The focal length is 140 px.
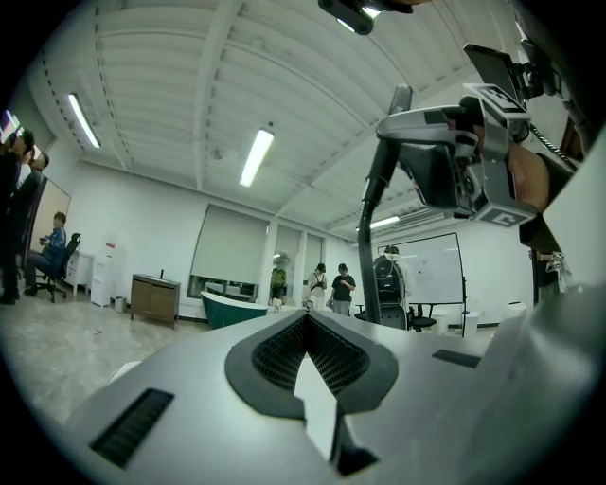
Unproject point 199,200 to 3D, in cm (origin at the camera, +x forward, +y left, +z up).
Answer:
(271.1, 237.1, 91.3)

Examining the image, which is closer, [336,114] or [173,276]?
[336,114]

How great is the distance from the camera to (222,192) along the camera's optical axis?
2.778 metres

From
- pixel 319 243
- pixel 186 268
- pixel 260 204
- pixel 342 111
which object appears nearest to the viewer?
pixel 342 111

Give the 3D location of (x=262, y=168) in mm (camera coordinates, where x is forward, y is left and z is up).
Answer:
(2247, 730, 1255)

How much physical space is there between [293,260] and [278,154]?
259.6 centimetres

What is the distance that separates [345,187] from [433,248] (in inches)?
71.51

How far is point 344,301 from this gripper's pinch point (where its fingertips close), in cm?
281.5

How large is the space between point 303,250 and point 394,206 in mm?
2498

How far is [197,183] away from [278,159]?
1.676 meters

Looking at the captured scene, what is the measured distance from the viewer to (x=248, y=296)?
10.083 ft

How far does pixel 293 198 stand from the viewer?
284.3 centimetres

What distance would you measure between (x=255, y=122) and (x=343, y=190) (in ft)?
6.355

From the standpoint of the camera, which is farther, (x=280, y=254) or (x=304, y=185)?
(x=280, y=254)

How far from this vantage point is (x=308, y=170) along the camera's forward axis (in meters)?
2.258

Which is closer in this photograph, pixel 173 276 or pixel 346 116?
pixel 346 116

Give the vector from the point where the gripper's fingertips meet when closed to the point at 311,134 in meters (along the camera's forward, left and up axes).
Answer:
(1.490, -0.078, 1.443)

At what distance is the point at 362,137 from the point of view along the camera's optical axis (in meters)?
1.483

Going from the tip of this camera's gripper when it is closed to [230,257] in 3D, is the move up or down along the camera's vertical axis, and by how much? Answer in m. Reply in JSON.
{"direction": "down", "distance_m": 0.305}

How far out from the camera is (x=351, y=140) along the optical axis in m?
1.630

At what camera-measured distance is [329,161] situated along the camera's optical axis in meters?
1.998

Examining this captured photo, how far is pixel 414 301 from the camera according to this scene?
156.9cm

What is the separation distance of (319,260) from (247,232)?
2.215 metres

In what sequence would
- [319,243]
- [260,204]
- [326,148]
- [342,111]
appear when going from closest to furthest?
[342,111]
[326,148]
[260,204]
[319,243]

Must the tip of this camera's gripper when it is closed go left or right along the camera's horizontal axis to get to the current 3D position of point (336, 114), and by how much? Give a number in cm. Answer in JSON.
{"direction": "right", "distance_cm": 35.1}

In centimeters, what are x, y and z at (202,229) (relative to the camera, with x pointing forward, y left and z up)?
(267.8, 221.2, 24.4)

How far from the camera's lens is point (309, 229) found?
4.275 metres
